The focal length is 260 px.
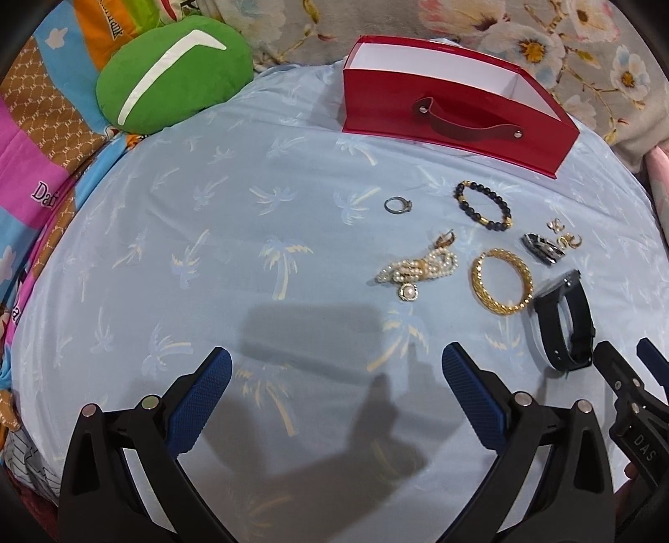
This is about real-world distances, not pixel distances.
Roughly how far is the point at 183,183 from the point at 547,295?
1.253ft

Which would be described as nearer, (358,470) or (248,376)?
(358,470)

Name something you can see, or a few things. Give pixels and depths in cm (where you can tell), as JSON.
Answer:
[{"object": "metal watch", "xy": [543, 247], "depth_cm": 18.0}, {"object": "black-and-gold bead bracelet", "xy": [485, 205]}, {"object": "gold bangle", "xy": [501, 281]}, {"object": "silver ring", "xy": [397, 205]}, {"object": "green cushion", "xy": [171, 75]}, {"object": "open red box", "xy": [452, 121]}]

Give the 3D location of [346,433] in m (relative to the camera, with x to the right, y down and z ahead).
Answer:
(0.007, 0.096, 0.130)

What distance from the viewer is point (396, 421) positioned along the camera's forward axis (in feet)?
0.43

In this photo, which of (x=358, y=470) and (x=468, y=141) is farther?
(x=468, y=141)

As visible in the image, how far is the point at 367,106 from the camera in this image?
0.870 ft

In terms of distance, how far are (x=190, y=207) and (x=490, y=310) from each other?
0.29 m

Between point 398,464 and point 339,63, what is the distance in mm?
618

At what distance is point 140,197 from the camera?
0.26 meters

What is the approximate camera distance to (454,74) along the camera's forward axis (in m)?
0.35

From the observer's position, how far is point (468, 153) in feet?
0.91

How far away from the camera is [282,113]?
1.116ft

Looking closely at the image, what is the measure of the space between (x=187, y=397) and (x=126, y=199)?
1.095 feet

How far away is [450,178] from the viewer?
243 mm

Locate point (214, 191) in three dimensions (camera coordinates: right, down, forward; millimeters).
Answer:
(-128, -85, 246)

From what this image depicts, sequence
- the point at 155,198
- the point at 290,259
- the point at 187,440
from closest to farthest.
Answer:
the point at 187,440, the point at 290,259, the point at 155,198

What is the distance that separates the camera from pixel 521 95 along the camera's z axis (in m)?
0.31
